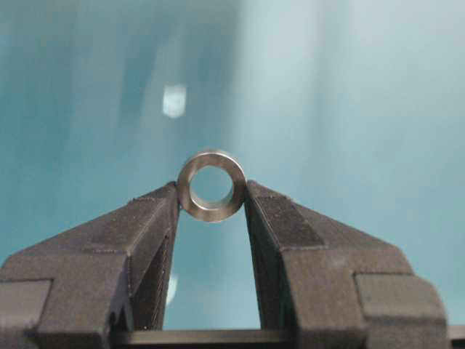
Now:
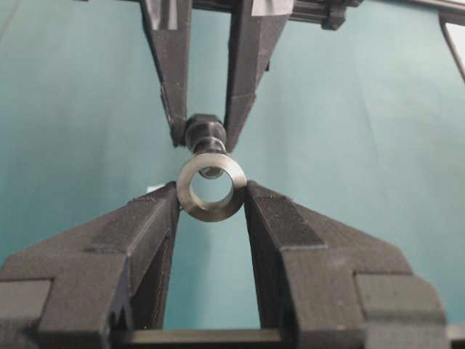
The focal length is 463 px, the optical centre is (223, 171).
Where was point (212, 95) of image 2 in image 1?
out of view
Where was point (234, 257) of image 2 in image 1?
[272, 81]
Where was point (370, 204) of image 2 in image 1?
[432, 27]
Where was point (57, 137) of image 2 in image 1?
out of view
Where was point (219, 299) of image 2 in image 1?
[253, 126]
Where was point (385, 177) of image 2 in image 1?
out of view
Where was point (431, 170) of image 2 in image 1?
out of view
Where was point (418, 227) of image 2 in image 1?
out of view
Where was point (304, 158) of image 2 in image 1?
out of view
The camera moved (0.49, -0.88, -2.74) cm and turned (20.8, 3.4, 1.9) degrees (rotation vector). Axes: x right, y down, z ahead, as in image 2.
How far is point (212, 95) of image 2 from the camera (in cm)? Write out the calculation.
Match in image 1: out of view, so can't triangulate
Depth by eye: about 38.3 cm
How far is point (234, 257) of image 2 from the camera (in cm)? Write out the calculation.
Match in image 1: (272, 81)
Lens distortion: small
With the camera's turn undone = (272, 81) rotated by (-20.8, -3.4, -1.9) degrees = (244, 250)
Disparity in x = 244 - 234 = 10 px
Pixels from centre = 244 - 223 = 21 px
Depth = (focal length * move right - pixels from centre * move ahead) / disparity = (463 * 0.49 - 21 * (-2.74)) / 10 = (226.87 - (-57.54)) / 10 = 284.41 / 10 = 28.4 cm
